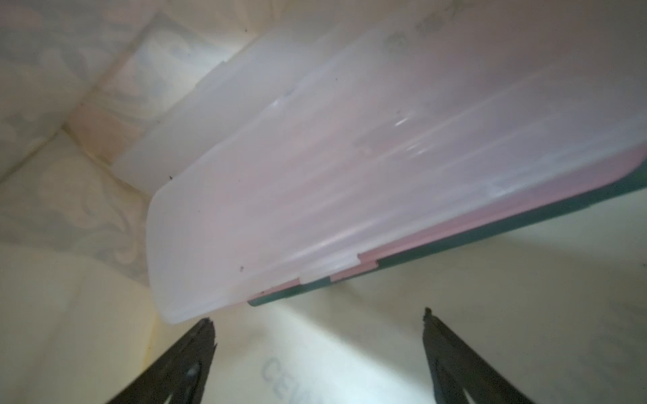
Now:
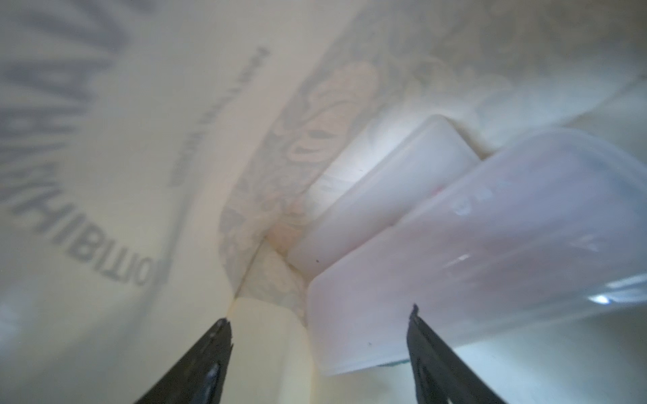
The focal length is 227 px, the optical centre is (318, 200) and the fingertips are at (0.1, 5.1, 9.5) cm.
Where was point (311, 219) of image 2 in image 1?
[160, 111]
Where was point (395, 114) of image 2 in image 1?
out of view
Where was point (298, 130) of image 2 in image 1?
out of view
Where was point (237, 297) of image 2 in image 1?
out of view
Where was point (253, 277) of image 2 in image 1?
[6, 200]
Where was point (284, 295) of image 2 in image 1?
[84, 233]
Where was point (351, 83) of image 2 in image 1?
out of view
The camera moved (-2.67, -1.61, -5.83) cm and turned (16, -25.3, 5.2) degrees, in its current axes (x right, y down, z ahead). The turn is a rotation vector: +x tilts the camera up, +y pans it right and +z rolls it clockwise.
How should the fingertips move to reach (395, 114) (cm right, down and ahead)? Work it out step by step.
Match in image 1: out of view, so can't triangulate
Estimated depth ≈ 16.3 cm
Right of the camera ≈ 5.6 cm
Down from the camera ≈ -5.8 cm
From the fingertips = (right, down, depth) - fingertips = (5.6, -5.8, 16.3) - (0.1, 5.1, 9.5) = (5.5, -10.9, 6.8) cm
If I closed now, would that point be between the fingertips? no
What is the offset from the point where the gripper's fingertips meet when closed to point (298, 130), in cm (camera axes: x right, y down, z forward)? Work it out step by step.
Match in image 1: out of view, so can't triangulate
Estimated depth ≈ 13.5 cm
Right of the camera ≈ -1.2 cm
Down from the camera ≈ -3.9 cm
From the fingertips = (right, down, depth) - fingertips = (-1.2, -3.9, 13.5) - (0.1, 5.1, 9.5) = (-1.3, -9.0, 4.0) cm
If I closed now, would that point be between the fingertips? no
